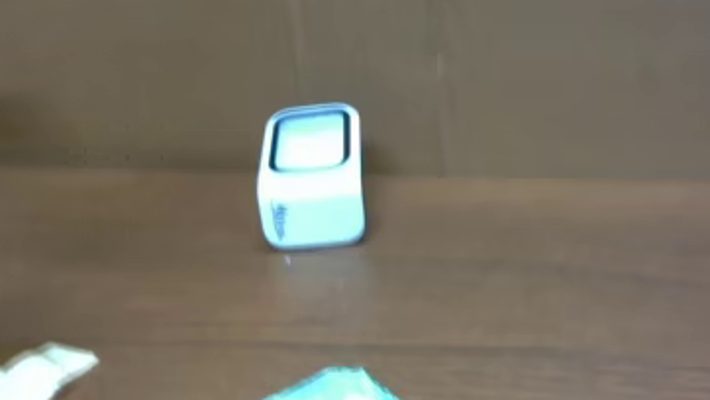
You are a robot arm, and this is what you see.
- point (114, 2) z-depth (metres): 0.714
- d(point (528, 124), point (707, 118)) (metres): 0.145
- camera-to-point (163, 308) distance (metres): 0.494
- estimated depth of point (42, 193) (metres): 0.762
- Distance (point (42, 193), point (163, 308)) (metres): 0.370
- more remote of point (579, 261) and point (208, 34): point (208, 34)
